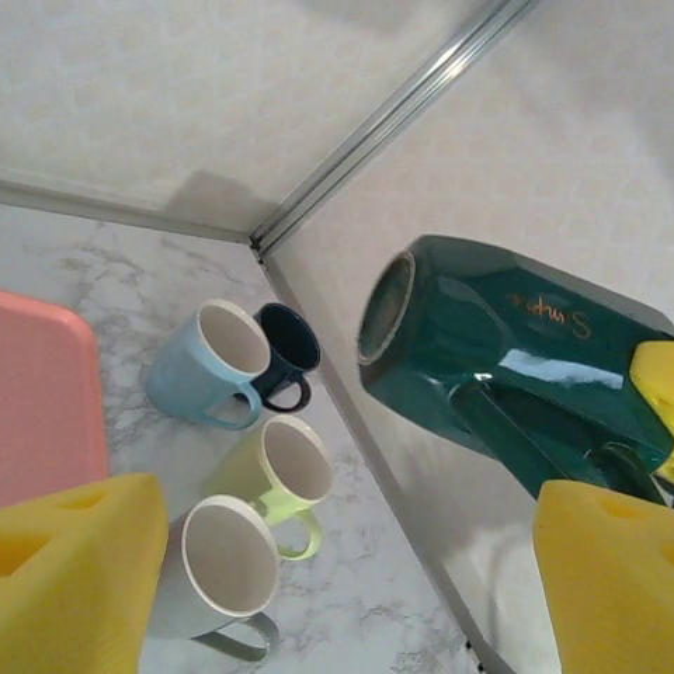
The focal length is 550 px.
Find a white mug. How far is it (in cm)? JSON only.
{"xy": [218, 579], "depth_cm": 39.0}
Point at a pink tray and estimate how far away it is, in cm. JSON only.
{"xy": [0, 389], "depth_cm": 41.6}
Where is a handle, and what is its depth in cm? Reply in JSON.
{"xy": [261, 625], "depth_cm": 36.8}
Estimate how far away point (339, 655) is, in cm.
51.6
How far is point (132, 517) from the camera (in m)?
0.082
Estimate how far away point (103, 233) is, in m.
0.603
